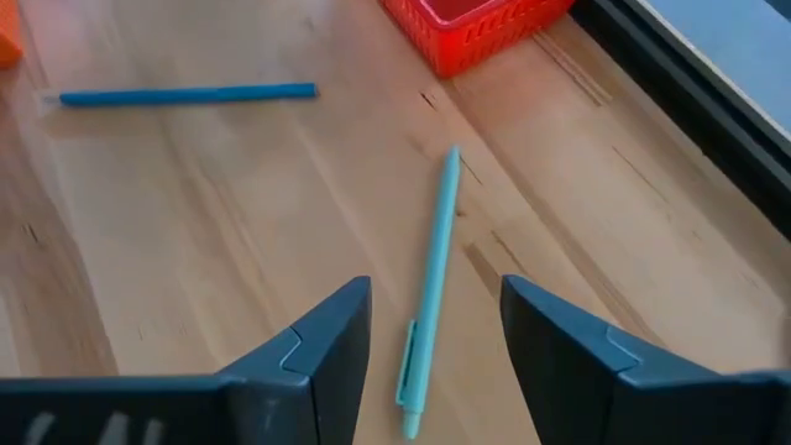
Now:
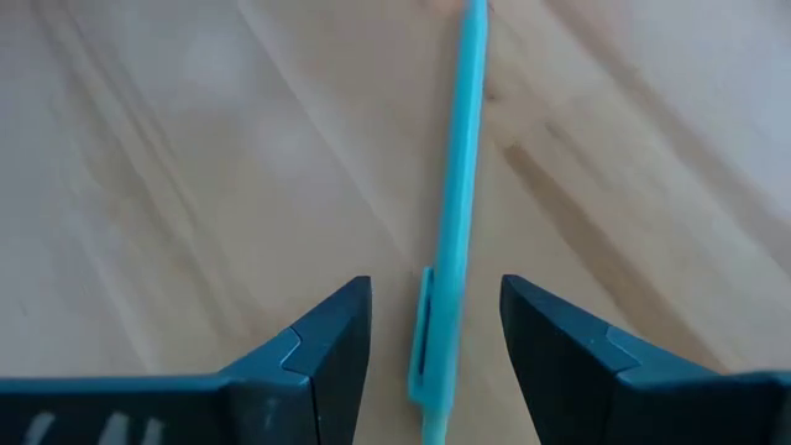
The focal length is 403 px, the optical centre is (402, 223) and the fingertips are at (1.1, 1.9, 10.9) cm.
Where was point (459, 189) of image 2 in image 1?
[435, 271]
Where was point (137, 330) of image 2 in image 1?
[219, 353]
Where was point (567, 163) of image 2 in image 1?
[505, 260]
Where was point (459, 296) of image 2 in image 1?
[430, 341]
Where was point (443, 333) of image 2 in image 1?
[421, 355]
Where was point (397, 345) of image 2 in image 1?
[387, 378]
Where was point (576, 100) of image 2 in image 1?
[512, 220]
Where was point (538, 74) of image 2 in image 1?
[488, 202]
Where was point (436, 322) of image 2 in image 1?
[417, 348]
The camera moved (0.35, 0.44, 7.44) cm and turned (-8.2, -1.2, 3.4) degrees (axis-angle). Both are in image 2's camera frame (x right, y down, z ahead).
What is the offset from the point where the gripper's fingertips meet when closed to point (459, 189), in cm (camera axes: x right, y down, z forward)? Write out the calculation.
Same point in image 1: (435, 271)
Lens distortion: small
With the camera's turn undone = (435, 271) rotated by (8.2, 1.2, -3.4) degrees = (444, 211)
Disparity in y = 211 - 189 = 22 px
Pixels from centre = 211 - 223 = -12 px
Depth = (focal length · move down - pixels from centre · move ahead) / disparity = (403 · 0.44 - (-12) · 7.44) / 22 = (177.32 - (-89.28)) / 22 = 266.6 / 22 = 12.1 cm
Right of the camera = (x - centre x) · depth / focal length = (459 - 402) · 12.1 / 403 = 1.7 cm
Down from the camera = (y - centre y) · depth / focal length = (189 - 223) · 12.1 / 403 = -1.0 cm
From the fingertips = (right, down, depth) - fingertips = (1.7, -1.0, 12.1) - (1.1, 1.9, 10.9) = (0.6, -2.9, 1.2) cm
Between the fingers? no
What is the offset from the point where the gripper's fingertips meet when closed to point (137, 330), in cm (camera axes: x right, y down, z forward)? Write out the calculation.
Same point in image 1: (219, 353)
Lens distortion: small
With the camera's turn undone = (219, 353) rotated by (8.2, 1.2, -3.4) degrees = (241, 301)
Disparity in x = 241 - 137 = 104 px
Pixels from centre = 241 - 402 = -161 px
Depth = (focal length · move right - pixels from centre · move ahead) / disparity = (403 · 0.35 - (-161) · 7.44) / 104 = (141.05 - (-1197.84)) / 104 = 1338.89 / 104 = 12.9 cm
Right of the camera = (x - centre x) · depth / focal length = (137 - 402) · 12.9 / 403 = -8.5 cm
Down from the camera = (y - centre y) · depth / focal length = (330 - 223) · 12.9 / 403 = 3.4 cm
From the fingertips = (right, down, depth) - fingertips = (-8.5, 3.4, 12.9) - (1.1, 1.9, 10.9) = (-9.6, 1.5, 2.0) cm
Between the fingers? no
